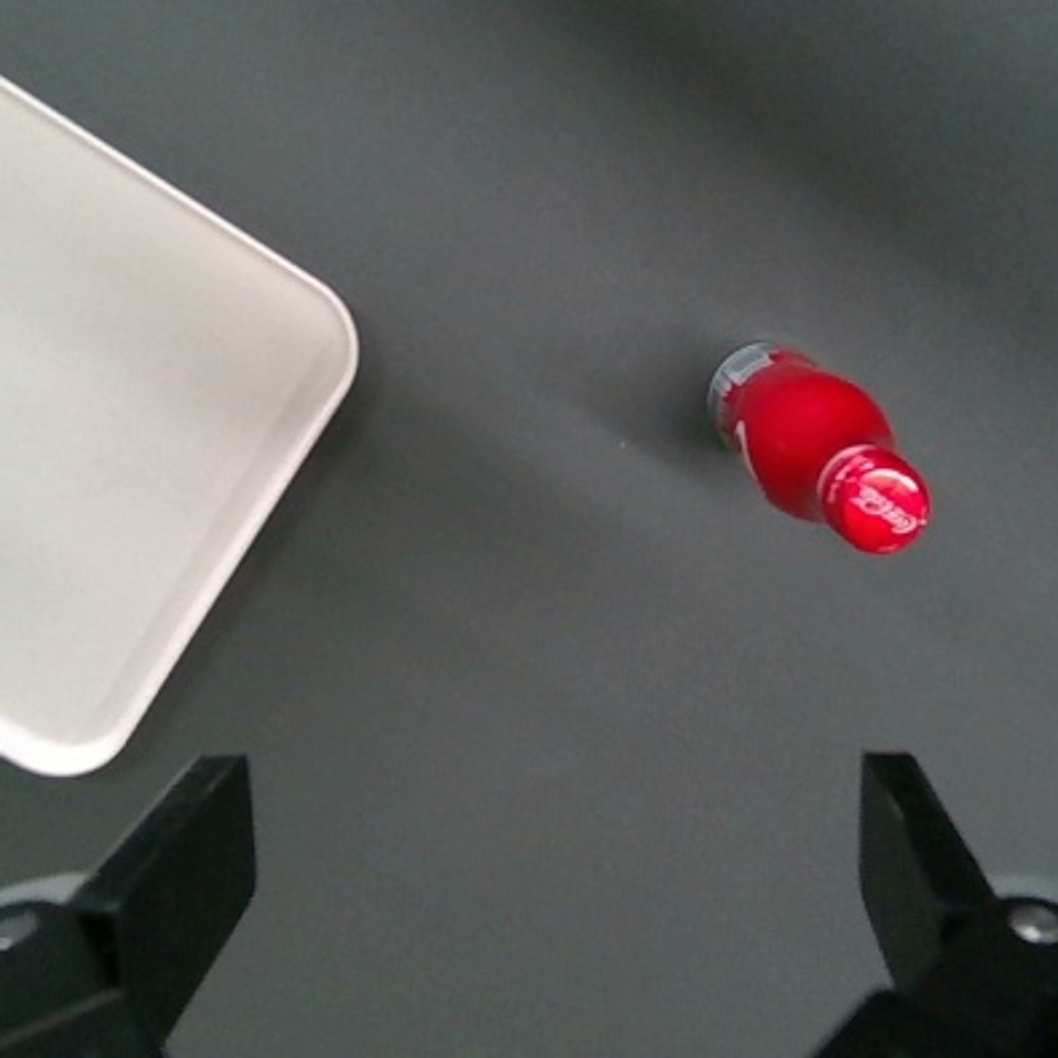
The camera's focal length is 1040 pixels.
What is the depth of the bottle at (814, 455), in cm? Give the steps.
Real size ≈ 4.9 cm
Edges: (770, 500), (871, 399)
Size in pixels = √((871 − 770)² + (500 − 399)²) = 143 px
Depth = focal length × real size ÷ size in pixels = 1040 × 4.9 ÷ 143 = 35.6 cm
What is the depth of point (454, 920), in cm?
50.9
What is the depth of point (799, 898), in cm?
52.2
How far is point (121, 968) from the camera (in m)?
0.103
